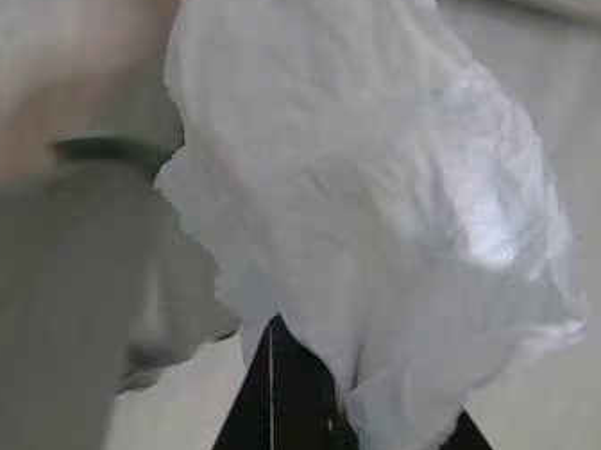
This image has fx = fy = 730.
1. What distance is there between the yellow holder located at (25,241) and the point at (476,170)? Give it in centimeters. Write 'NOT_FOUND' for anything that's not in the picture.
NOT_FOUND
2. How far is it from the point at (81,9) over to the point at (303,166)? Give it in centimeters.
about 55.2 centimetres
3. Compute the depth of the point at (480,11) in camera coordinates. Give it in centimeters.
about 58.4 centimetres
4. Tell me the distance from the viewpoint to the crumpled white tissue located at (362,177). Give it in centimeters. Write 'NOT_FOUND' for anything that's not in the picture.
about 9.1 centimetres
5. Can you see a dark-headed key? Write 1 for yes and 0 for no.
0
